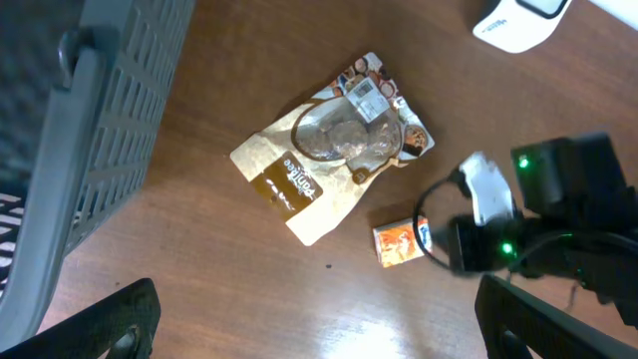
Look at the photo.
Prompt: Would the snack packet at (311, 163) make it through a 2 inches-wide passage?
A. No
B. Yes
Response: A. No

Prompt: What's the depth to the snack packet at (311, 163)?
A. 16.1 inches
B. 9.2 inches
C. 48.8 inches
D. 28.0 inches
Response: A. 16.1 inches

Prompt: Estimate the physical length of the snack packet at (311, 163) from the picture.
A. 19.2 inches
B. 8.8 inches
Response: B. 8.8 inches

